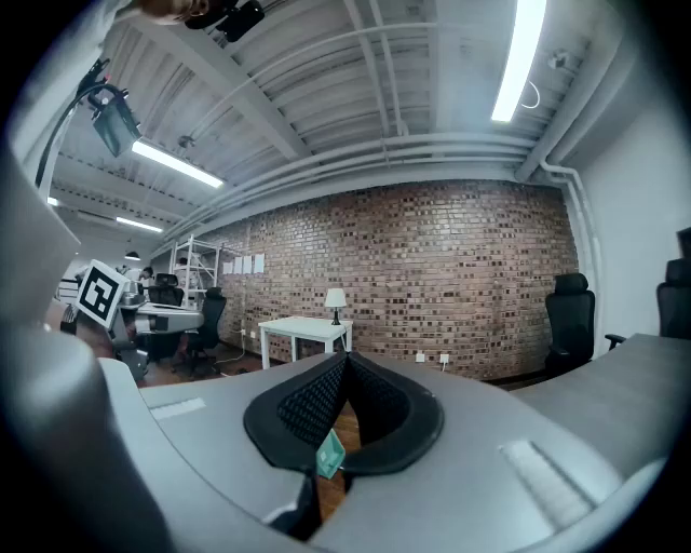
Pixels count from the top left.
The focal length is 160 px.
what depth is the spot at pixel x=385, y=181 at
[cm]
181.3
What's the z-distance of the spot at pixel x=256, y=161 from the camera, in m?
1.979
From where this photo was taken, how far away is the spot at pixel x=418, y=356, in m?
1.541
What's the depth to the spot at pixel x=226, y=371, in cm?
166.4
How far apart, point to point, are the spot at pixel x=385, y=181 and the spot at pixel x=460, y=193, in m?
0.895
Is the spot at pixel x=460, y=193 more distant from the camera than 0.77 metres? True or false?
true
